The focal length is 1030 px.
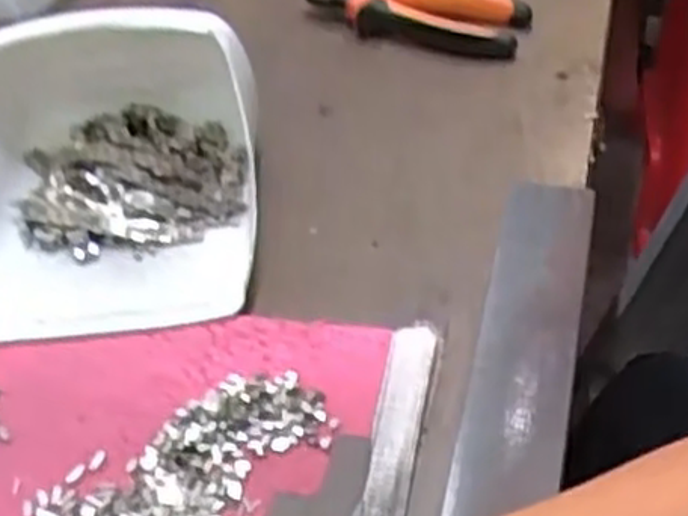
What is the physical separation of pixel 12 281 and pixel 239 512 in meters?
0.190

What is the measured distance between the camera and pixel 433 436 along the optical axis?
1.536 ft

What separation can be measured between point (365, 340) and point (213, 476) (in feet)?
0.320

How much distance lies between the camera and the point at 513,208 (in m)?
0.562

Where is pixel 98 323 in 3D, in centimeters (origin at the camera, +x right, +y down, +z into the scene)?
(-12.0, 3.4, 53.1)

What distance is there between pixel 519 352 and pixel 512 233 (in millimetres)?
82

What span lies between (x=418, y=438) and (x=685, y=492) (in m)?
0.138

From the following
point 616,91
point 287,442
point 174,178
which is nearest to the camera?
point 287,442

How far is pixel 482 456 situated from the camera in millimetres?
448

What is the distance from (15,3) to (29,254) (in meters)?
0.232

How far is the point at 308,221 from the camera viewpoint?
575 mm

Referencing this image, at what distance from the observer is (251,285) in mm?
528

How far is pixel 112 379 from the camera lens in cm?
50.4

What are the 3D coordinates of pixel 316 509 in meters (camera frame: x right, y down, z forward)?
(-0.011, 0.108, 0.439)

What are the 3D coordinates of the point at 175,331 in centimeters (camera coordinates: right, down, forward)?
(-8.1, 3.7, 52.1)

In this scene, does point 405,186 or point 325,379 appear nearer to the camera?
point 325,379

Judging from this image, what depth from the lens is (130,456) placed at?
468 millimetres

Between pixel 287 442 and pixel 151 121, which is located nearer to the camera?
pixel 287 442

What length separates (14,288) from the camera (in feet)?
1.796

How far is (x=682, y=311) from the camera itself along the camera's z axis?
1007mm

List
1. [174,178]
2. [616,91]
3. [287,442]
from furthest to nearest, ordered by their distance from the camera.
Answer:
[616,91] → [174,178] → [287,442]

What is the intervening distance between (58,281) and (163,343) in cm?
7.3

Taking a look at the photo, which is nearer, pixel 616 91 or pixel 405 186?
pixel 405 186
